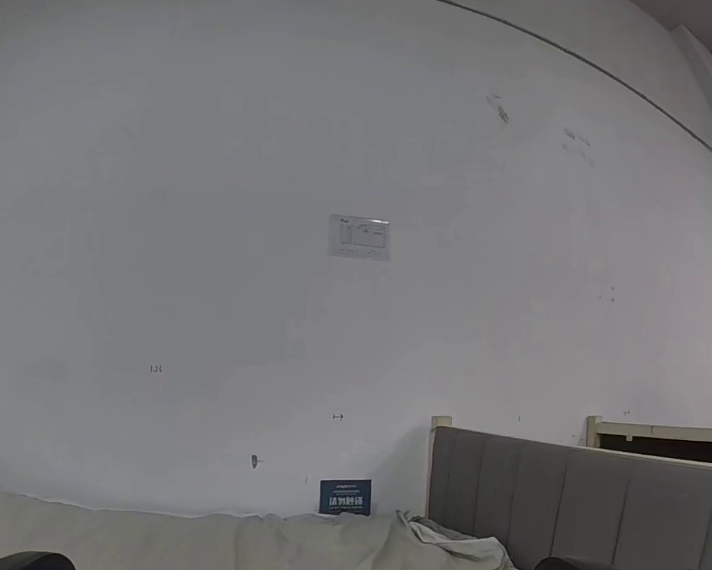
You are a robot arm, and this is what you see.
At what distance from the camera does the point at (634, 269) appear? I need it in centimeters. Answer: Around 188.1 centimeters.
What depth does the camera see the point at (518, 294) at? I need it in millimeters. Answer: Roughly 1583 millimeters from the viewpoint.
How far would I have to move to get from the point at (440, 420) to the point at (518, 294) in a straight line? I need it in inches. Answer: It's about 26.0 inches.
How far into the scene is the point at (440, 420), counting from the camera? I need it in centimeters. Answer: Maybe 125.4 centimeters.
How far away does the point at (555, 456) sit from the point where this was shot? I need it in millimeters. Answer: I'd say 662 millimeters.
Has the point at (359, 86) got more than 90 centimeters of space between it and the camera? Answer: Yes
